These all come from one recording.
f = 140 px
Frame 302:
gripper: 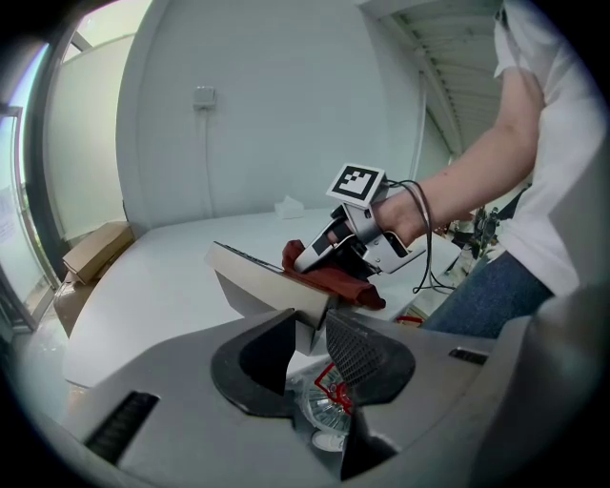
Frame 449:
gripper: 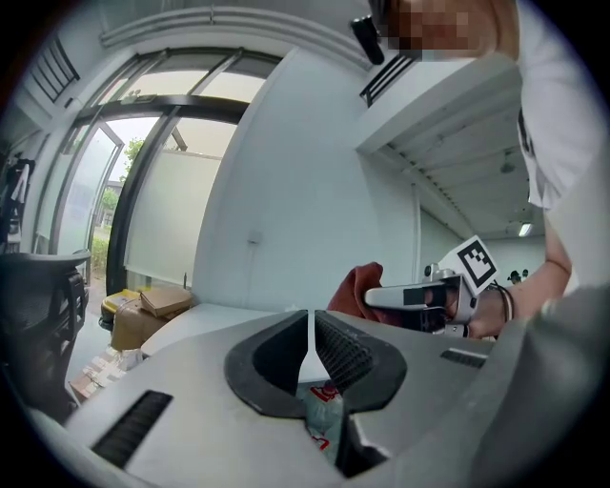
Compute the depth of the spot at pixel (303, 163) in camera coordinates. 113 cm
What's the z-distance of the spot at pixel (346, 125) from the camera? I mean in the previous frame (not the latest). 69 cm
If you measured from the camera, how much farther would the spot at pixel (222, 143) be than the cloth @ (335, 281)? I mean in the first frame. 26 cm
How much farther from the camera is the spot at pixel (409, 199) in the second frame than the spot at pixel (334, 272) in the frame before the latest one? 150 cm
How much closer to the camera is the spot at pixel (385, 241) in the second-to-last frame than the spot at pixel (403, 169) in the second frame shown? 137 cm
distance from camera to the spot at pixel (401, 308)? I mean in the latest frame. 15 cm
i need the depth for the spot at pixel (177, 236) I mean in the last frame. 101 cm
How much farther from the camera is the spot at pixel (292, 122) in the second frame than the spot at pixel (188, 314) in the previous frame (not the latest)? 94 cm
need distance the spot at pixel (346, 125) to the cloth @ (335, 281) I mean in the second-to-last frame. 91 cm
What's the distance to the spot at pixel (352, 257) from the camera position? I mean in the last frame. 123 cm
